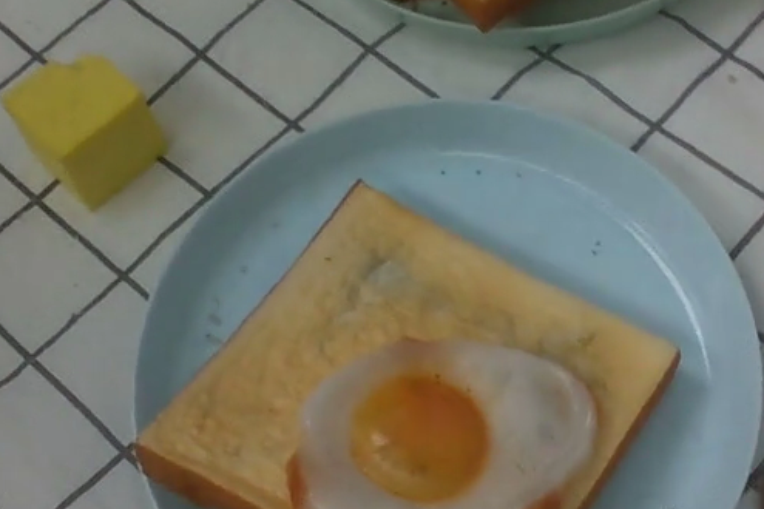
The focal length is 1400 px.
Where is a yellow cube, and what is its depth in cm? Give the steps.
Position in the image: (73, 105)
Opposite edges: (43, 67), (133, 179)
Size in the image = √((133 - 43)² + (179 - 67)²) = 144 px
Actual size ≈ 4.8 cm
Depth = focal length · actual size / size in the image = 1400 · 4.8 / 144 = 46.7 cm
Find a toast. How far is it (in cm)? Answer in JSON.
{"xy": [389, 278], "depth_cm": 43.0}
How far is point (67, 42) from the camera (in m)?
0.522
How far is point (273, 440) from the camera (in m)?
0.396
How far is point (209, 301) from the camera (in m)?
0.454
